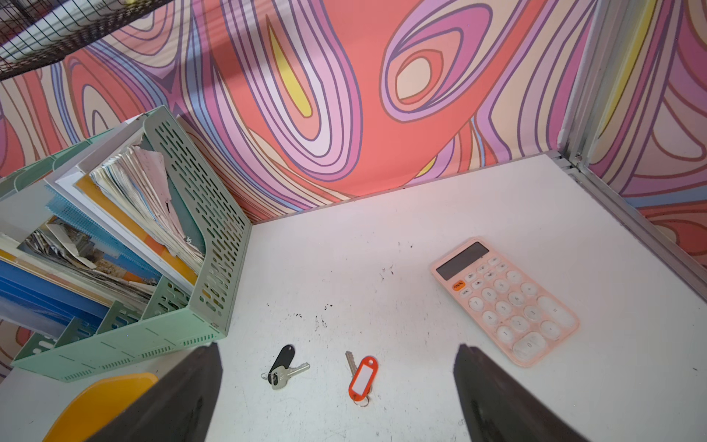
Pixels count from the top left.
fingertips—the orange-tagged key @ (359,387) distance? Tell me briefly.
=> The orange-tagged key @ (359,387) sits 24.2 centimeters from the gripper's fingertips.
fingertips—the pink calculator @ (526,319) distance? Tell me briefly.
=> The pink calculator sits 28.7 centimeters from the gripper's fingertips.
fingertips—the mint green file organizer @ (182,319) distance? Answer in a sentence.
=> The mint green file organizer sits 36.9 centimeters from the gripper's fingertips.
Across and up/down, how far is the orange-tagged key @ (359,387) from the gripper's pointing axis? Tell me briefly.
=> Go 2.0 centimeters right and 21.0 centimeters down.
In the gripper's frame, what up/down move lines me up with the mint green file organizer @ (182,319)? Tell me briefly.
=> You'd move 19.8 centimeters down.
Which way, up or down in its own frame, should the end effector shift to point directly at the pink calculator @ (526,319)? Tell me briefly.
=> It's down in the gripper's frame.
